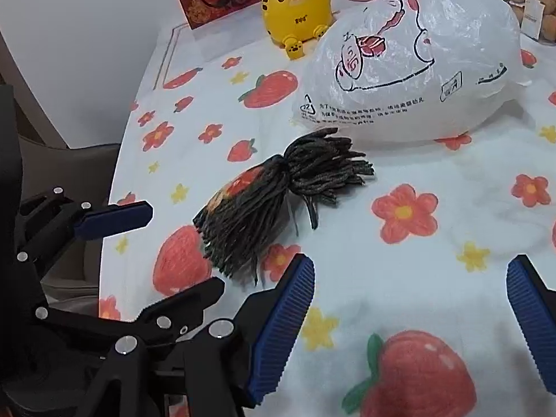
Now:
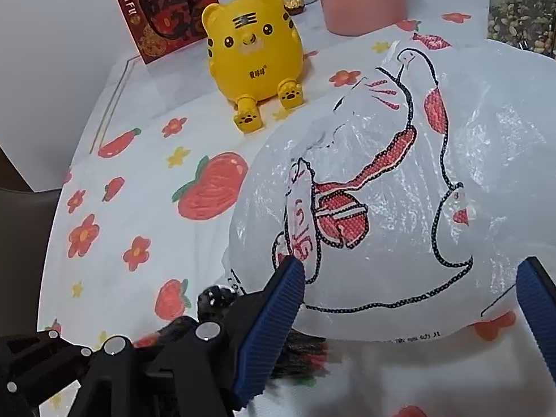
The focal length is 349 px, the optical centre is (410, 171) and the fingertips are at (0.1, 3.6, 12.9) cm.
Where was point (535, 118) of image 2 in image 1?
[461, 3]
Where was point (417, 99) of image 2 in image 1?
[404, 0]
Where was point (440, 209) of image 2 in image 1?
[417, 37]
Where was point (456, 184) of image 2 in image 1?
[423, 29]
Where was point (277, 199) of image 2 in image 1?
[337, 51]
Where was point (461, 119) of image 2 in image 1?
[425, 5]
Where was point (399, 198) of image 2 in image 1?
[394, 35]
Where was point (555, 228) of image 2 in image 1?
[476, 50]
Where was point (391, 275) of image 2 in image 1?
[397, 62]
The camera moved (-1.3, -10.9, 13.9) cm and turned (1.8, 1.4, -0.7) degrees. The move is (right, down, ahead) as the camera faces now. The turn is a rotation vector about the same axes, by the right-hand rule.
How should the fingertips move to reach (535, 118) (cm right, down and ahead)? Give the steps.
In image 1: (461, 3)
Lens distortion: too large to triangulate
Estimated depth ≈ 12.7 cm
Right of the camera ≈ 4.8 cm
Down from the camera ≈ -2.0 cm
From the fingertips = (right, down, depth) - fingertips = (4.8, -2.0, 12.7) - (0.1, 3.6, 12.9) = (4.7, -5.6, -0.2) cm
Is that point where the fingertips would close? no
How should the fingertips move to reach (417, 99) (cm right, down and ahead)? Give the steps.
In image 1: (404, 0)
Lens distortion: too large to triangulate
Estimated depth ≈ 13.3 cm
Right of the camera = (x - centre x) · depth / focal length = (417 - 410) · 13.3 / 349 = 0.3 cm
Down from the camera = (y - centre y) · depth / focal length = (99 - 171) · 13.3 / 349 = -2.7 cm
From the fingertips = (right, down, depth) - fingertips = (0.3, -2.7, 13.3) - (0.1, 3.6, 12.9) = (0.2, -6.3, 0.4) cm
Is that point where the fingertips would close? no
